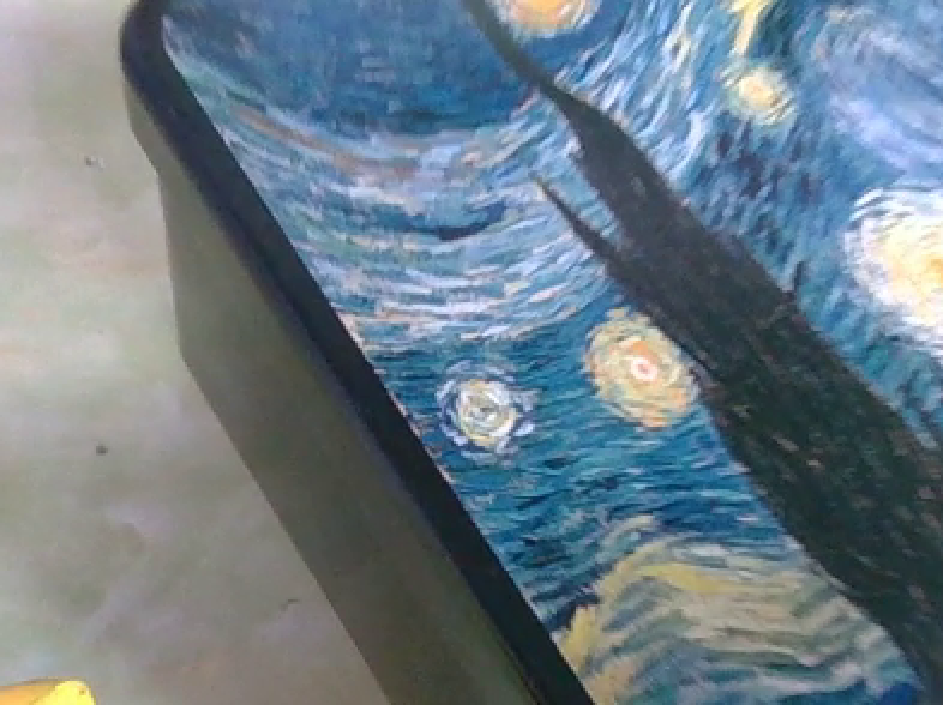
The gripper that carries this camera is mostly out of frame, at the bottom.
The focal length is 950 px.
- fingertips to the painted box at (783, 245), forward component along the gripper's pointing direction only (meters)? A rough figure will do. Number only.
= 0.06
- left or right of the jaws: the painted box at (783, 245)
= right
